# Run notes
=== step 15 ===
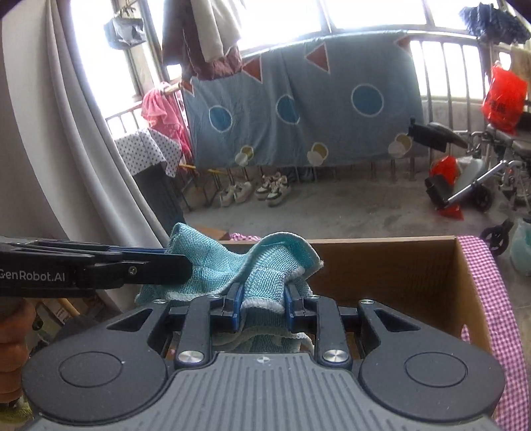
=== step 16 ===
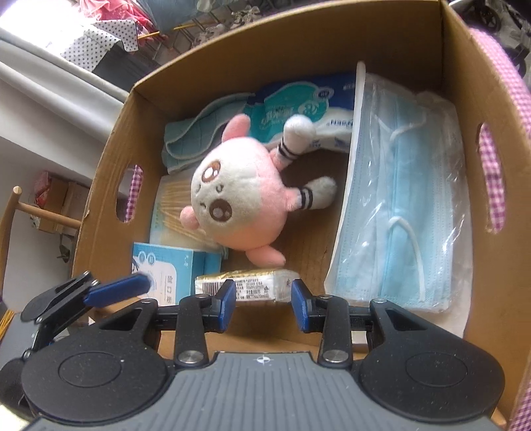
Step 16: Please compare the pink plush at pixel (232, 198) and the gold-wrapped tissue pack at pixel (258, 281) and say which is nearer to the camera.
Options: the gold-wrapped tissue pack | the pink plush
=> the gold-wrapped tissue pack
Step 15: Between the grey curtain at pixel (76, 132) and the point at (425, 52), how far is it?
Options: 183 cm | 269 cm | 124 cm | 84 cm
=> 183 cm
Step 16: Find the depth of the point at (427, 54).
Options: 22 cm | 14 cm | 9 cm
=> 14 cm
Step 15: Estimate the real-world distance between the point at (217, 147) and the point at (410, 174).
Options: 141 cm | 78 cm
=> 141 cm
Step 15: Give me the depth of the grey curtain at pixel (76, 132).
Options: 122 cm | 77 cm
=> 77 cm
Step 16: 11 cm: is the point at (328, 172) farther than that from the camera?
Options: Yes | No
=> Yes
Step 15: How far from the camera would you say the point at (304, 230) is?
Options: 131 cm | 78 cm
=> 131 cm
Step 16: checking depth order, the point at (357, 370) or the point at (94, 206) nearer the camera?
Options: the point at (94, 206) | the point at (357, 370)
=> the point at (357, 370)
